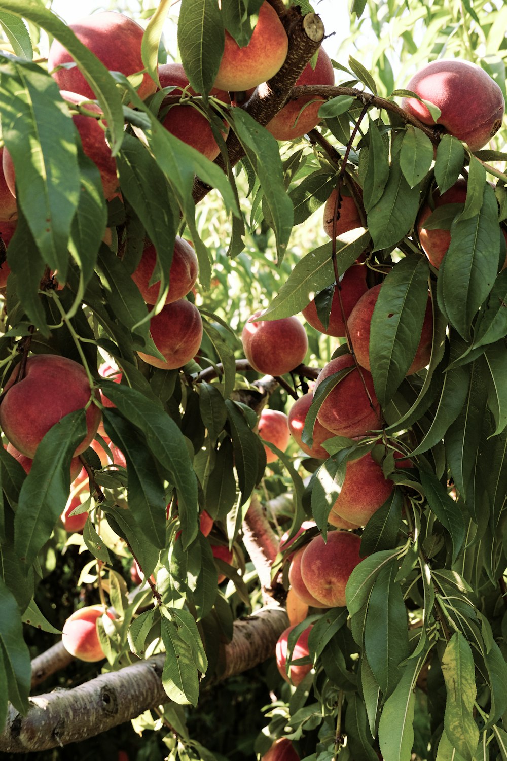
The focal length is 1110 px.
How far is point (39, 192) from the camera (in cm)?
64.2
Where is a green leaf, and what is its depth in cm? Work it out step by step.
Pixel: (46, 485)
Endpoints: (22, 558), (78, 409)
Size in the image = √((78 − 22)² + (558 − 409)²) = 159 px
True size ≈ 10.6 cm
Depth = focal length × true size / size in the image = 1110 × 10.6 / 159 = 74.0 cm
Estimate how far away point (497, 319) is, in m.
0.89
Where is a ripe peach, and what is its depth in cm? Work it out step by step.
Pixel: (106, 48)
Endpoints: (48, 63), (141, 42)
Size in the image = √((141 − 48)² + (63 − 42)²) = 95 px
True size ≈ 7.4 cm
Depth = focal length × true size / size in the image = 1110 × 7.4 / 95 = 86.5 cm
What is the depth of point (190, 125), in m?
0.89
